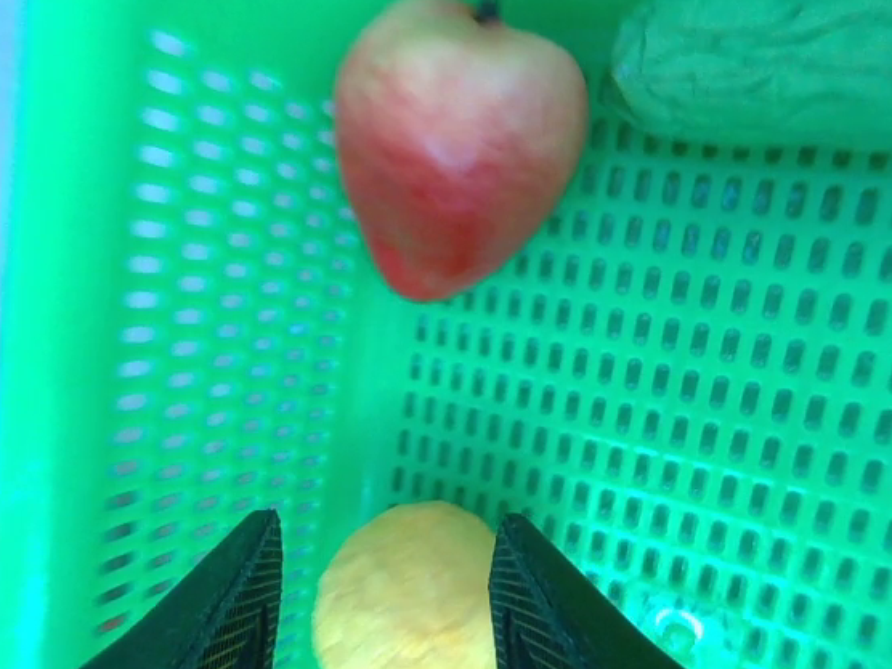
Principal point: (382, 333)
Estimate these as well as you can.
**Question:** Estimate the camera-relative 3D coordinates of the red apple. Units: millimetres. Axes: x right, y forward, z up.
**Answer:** (15, 122, 43)

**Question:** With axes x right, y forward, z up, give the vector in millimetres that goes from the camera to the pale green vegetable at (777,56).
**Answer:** (73, 115, 51)

